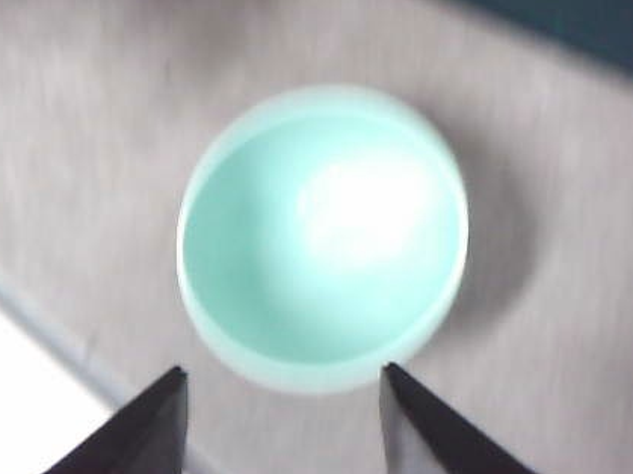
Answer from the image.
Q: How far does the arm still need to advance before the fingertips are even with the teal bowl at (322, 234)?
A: The remaining forward travel before the fingers are even with the teal bowl is 200mm.
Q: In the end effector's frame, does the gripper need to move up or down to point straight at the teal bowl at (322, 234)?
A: In the gripper's frame, the vertical direction toward the teal bowl at (322, 234) is down.
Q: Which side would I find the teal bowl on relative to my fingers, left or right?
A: Compared with the jaws, the teal bowl is off to the right.
